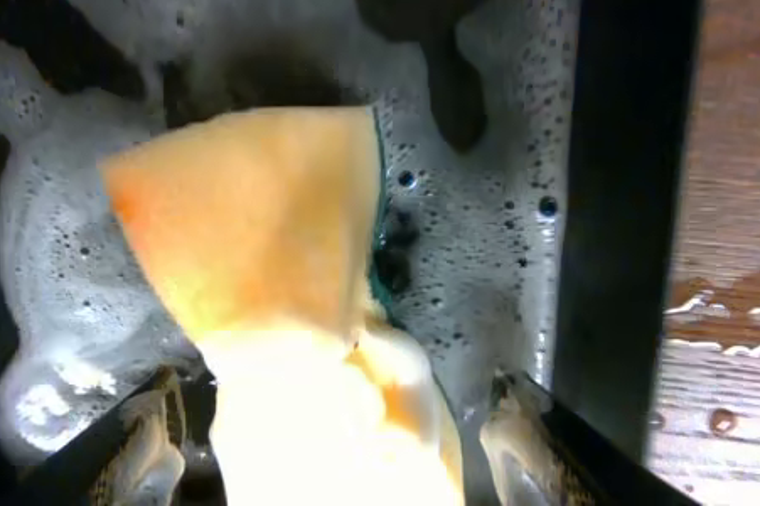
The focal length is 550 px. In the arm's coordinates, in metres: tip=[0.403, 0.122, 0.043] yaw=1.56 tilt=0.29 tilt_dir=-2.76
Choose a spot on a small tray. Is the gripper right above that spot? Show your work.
Small tray: pixel (624, 152)
Going straight down, the gripper lands at: (335, 394)
Gap right in the image ≈ 0.062 m
Gap up in the image ≈ 0.040 m
Image right, in the arm's axes = (cos(yaw), sin(yaw)) = (cos(1.56), sin(1.56)) = (0.011, 1.000)
Image up, in the arm's axes = (-sin(yaw), cos(yaw)) = (-1.000, 0.011)
Move = gap right × image right + gap up × image up = 0.062 × (0.011, 1.000) + 0.040 × (-1.000, 0.011) = (-0.039, 0.062) m
New position = tip + move = (0.403, 0.122) + (-0.039, 0.062) = (0.364, 0.184) m
Length of the move = √((-0.039)² + 0.062²) = 0.073 m
Lined up (within 0.02 m)? 0.073 ≥ 0.02, so no
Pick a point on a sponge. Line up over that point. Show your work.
Sponge: pixel (255, 220)
Going straight down, the gripper lands at: (335, 394)
Gap right in the image ≈ -0.013 m
Gap up in the image ≈ 0.030 m
Image right, in the arm's axes = (cos(yaw), sin(yaw)) = (cos(1.56), sin(1.56)) = (0.011, 1.000)
Image up, in the arm's axes = (-sin(yaw), cos(yaw)) = (-1.000, 0.011)
Move = gap right × image right + gap up × image up = -0.013 × (0.011, 1.000) + 0.030 × (-1.000, 0.011) = (-0.030, -0.013) m
New position = tip + move = (0.403, 0.122) + (-0.030, -0.013) = (0.373, 0.109) m
Length of the move = √((-0.030)² + (-0.013)²) = 0.033 m
Lined up before the move (within 0.02 m)? 0.033 ≥ 0.02, so no
